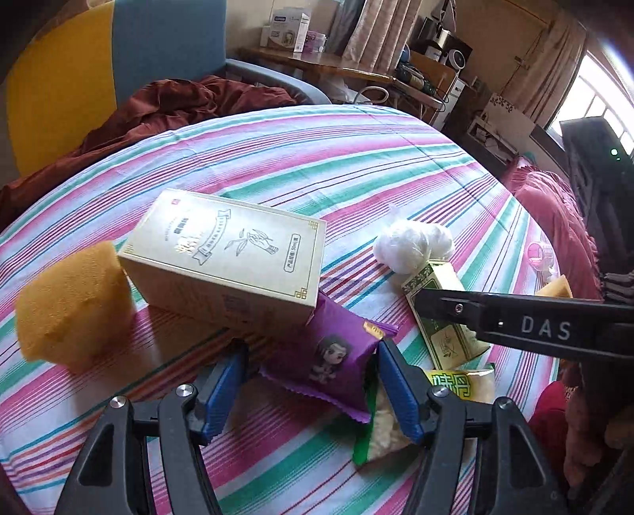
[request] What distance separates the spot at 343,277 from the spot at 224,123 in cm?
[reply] 25.4
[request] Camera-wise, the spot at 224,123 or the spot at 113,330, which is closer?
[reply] spot at 113,330
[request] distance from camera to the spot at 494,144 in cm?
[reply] 164.9
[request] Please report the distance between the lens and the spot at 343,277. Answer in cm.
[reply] 16.7
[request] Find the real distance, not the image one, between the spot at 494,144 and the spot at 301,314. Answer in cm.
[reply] 274.6
